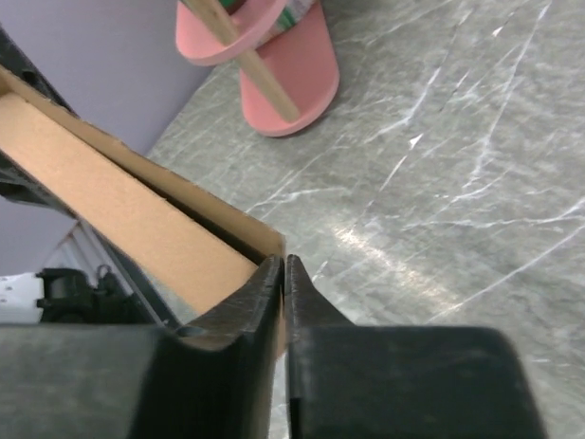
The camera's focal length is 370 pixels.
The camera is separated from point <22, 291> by forty-nine centimetres.
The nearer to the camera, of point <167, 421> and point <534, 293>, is point <167, 421>.
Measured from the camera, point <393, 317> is forty-three centimetres away.
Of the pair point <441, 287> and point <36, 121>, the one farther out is point <441, 287>.
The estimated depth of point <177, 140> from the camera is seventy-six centimetres.
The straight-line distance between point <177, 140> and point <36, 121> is fifty-eight centimetres.
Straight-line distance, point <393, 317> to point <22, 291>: forty-eight centimetres.
